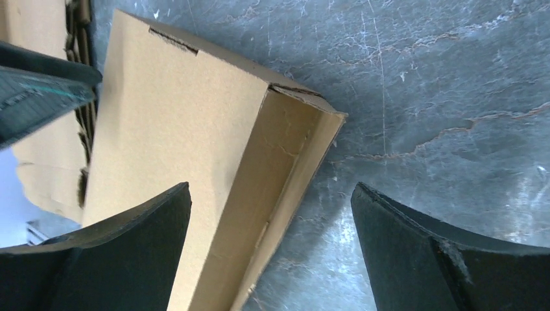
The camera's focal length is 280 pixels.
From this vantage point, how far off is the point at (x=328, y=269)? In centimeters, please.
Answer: 20.0
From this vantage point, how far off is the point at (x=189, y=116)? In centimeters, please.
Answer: 18.1
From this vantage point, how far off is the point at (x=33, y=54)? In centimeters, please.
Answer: 23.8
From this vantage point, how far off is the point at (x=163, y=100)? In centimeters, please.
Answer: 19.6
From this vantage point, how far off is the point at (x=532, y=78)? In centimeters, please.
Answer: 12.9
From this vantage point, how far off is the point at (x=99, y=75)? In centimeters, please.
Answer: 26.2
